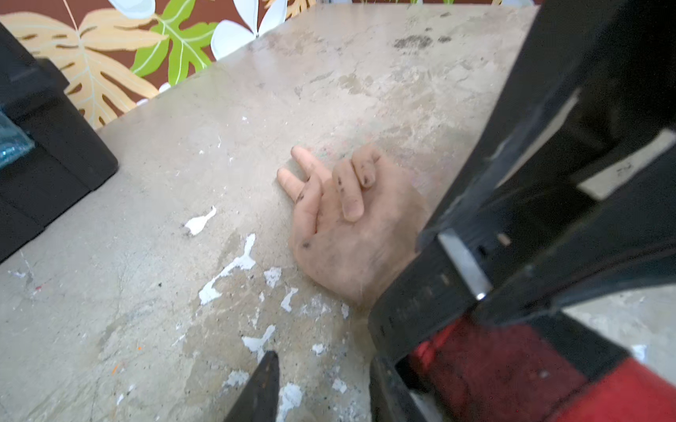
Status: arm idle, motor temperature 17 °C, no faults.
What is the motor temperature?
17 °C.
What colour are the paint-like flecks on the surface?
White.
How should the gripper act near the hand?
It should move slowly and avoid closing on or pressing against the hand.
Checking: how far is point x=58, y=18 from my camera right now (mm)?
363 mm
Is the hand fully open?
No, some of its fingers are curled in towards the palm.
